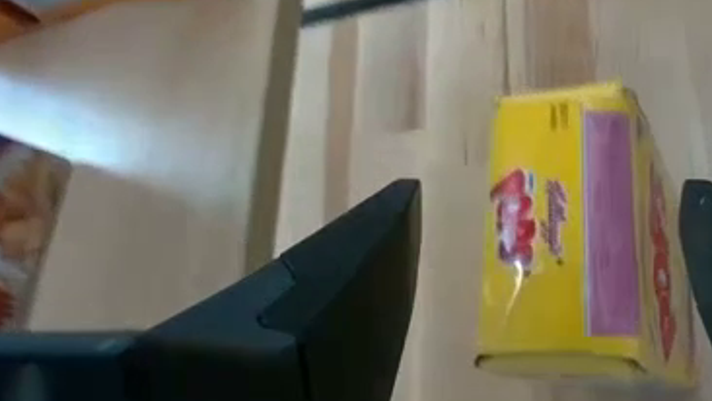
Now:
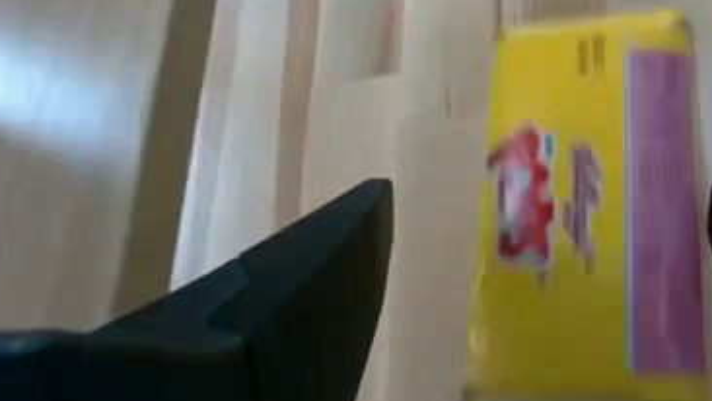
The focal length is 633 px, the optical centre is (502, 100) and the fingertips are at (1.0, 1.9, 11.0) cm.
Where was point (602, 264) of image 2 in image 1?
[568, 262]
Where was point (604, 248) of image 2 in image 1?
[569, 251]
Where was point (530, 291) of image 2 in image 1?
[519, 283]
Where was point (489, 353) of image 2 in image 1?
[493, 330]
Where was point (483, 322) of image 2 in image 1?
[488, 307]
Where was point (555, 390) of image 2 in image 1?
[537, 353]
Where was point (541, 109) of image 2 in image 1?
[525, 156]
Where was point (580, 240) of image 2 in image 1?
[553, 246]
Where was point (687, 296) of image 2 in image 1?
[630, 281]
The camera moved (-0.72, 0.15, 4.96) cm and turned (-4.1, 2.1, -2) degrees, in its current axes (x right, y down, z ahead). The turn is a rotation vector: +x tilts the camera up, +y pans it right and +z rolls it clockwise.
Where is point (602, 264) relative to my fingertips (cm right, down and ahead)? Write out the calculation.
In image 1: (568, 262)
Lens distortion: small
With the camera's turn undone = (568, 262) rotated by (4.1, -2.1, 2) degrees = (539, 216)
Parallax in x = 539 − 602 = -63 px
Pixels from centre = 539 − 502 = 37 px
Depth = (focal length × move right − pixels from centre × move ahead) / parallax = (633 × (-0.72) − 37 × 4.96) / (-63) = (-455.76 − 183.52) / (-63) = -639.28 / (-63) = 10.1 cm
Right of the camera = (x − centre x) × depth / focal length = (602 − 502) × 10.1 / 633 = 1.6 cm
Down from the camera = (y − centre y) × depth / focal length = (264 − 100) × 10.1 / 633 = 2.6 cm
Offset = (right, down, depth) − fingertips = (1.6, 2.6, 10.1) − (1.0, 1.9, 11.0) = (0.6, 0.7, -0.9) cm
Between the fingers? yes
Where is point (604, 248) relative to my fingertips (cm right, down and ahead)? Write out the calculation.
In image 1: (569, 251)
Lens distortion: small
With the camera's turn undone = (569, 251) rotated by (4.1, -2.1, 2) degrees = (540, 205)
Parallax in x = 540 − 604 = -64 px
Pixels from centre = 540 − 502 = 38 px
Depth = (focal length × move right − pixels from centre × move ahead) / parallax = (633 × (-0.72) − 38 × 4.96) / (-64) = (-455.76 − 188.48) / (-64) = -644.24 / (-64) = 10.1 cm
Right of the camera = (x − centre x) × depth / focal length = (604 − 502) × 10.1 / 633 = 1.6 cm
Down from the camera = (y − centre y) × depth / focal length = (248 − 100) × 10.1 / 633 = 2.4 cm
Offset = (right, down, depth) − fingertips = (1.6, 2.4, 10.1) − (1.0, 1.9, 11.0) = (0.6, 0.5, -0.9) cm
Between the fingers? yes
